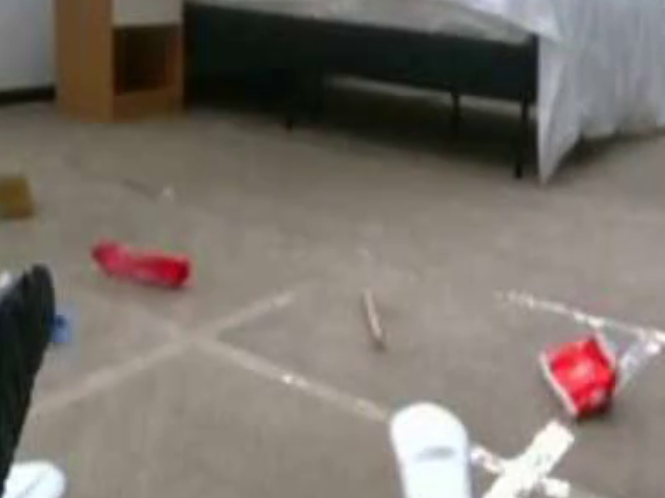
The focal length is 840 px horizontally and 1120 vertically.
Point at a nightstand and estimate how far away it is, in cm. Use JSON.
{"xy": [119, 16], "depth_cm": 309.1}
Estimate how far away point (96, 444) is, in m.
1.124
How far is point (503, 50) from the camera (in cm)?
271.4
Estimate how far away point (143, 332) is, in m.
1.451
